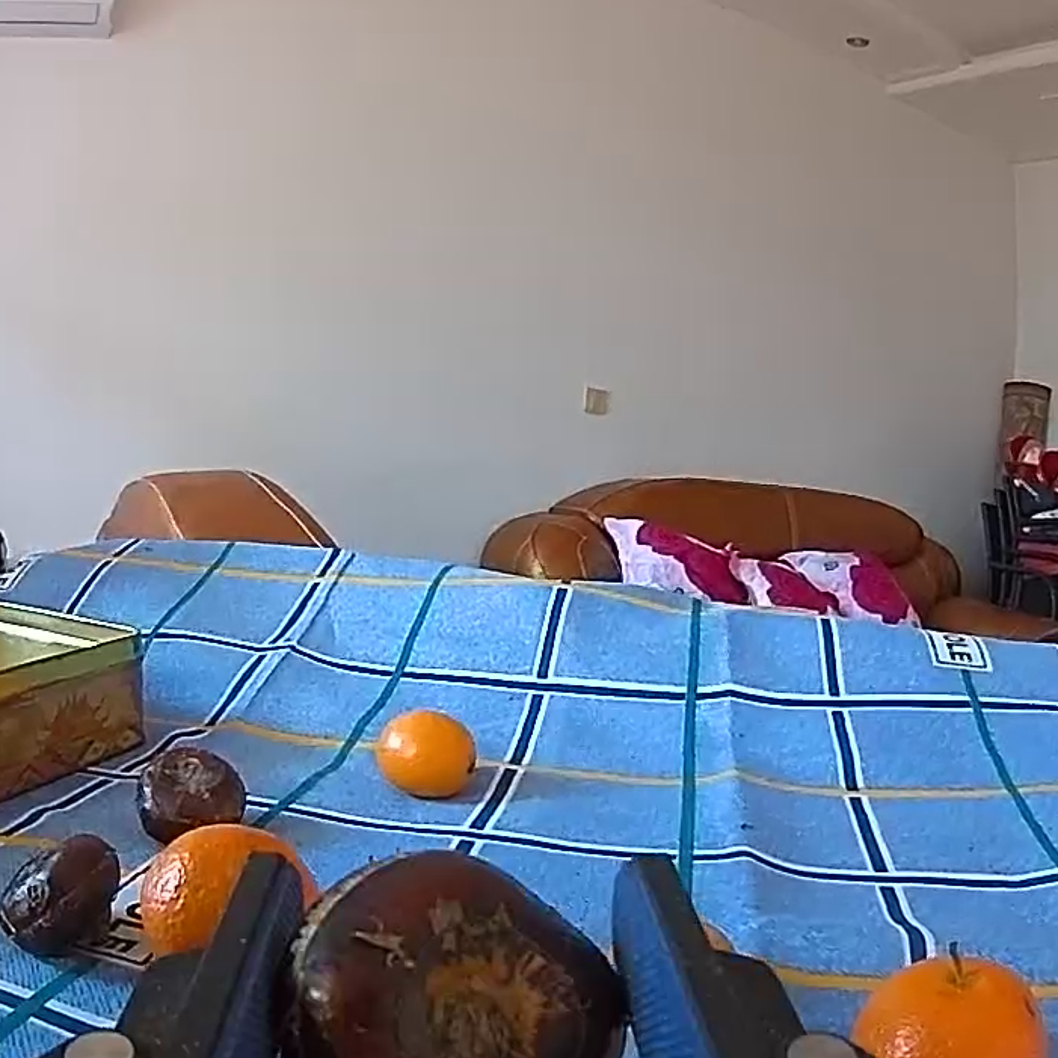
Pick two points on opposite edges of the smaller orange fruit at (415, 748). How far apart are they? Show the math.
Real size ≈ 4.1 cm
Endpoints: (383, 732), (472, 776)
Size in pixels = √((472 − 383)² + (776 − 732)²) = 99 px
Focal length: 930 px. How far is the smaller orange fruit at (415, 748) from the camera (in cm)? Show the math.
Distance = focal length × real size / size in pixels = 930 × 4.1 / 99 = 38.5 cm
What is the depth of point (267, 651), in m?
0.510
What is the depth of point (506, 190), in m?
2.791
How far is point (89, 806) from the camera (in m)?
0.336
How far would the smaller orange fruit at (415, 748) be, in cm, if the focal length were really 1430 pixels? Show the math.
Distance = focal length × real size / size in pixels = 1430 × 4.1 / 99 = 59.2 cm
